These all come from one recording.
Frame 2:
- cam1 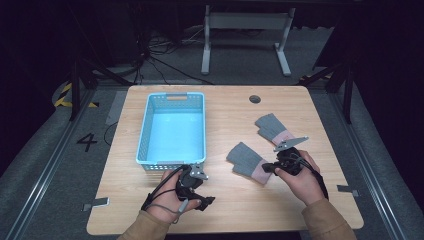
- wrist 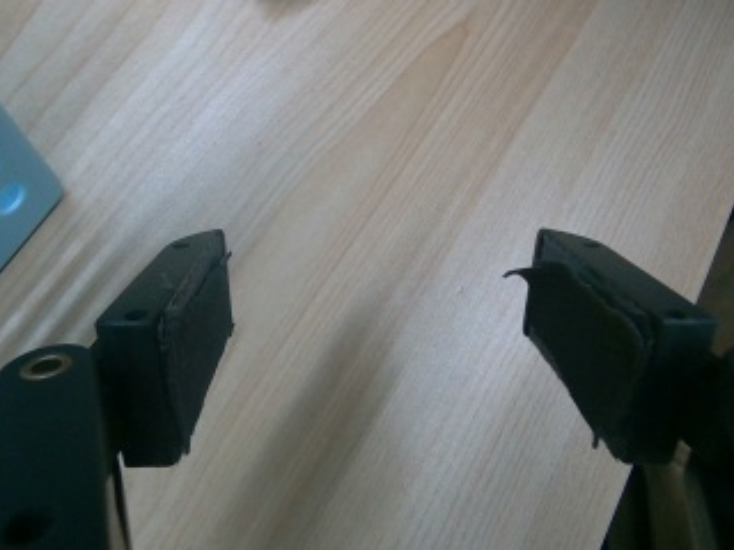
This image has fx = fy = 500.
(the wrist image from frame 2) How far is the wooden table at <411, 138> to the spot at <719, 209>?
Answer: 12 cm
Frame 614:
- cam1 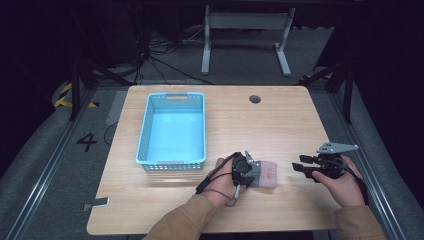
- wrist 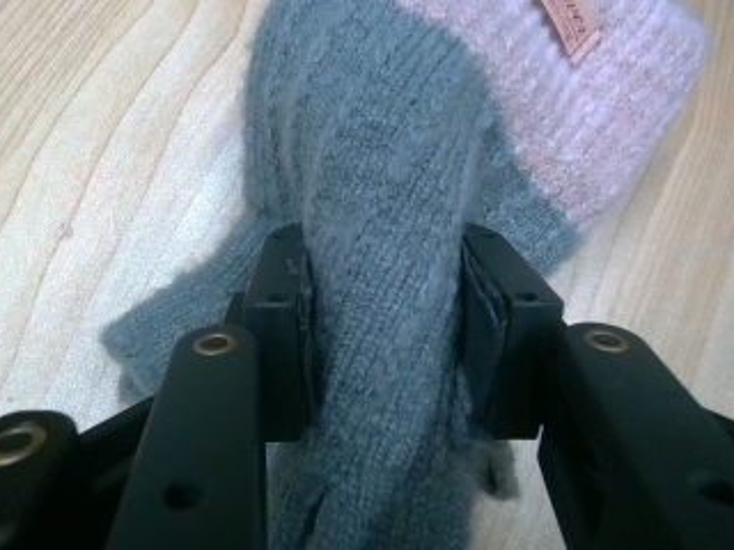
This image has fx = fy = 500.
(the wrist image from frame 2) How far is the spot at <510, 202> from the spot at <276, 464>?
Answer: 11 cm
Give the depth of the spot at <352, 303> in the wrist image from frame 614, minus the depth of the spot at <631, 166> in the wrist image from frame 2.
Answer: -10 cm
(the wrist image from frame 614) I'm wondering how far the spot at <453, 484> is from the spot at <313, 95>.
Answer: 7 cm
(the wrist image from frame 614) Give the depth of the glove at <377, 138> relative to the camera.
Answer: 8 cm
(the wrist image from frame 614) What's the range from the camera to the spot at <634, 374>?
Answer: 7 cm
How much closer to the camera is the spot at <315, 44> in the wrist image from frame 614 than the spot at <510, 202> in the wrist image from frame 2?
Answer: 9 cm
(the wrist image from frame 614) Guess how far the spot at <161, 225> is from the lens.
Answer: 12 cm
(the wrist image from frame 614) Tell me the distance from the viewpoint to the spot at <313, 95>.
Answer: 9 cm
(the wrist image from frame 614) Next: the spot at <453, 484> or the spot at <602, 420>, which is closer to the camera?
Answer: the spot at <602, 420>
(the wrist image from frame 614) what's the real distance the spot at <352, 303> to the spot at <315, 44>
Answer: 4 cm
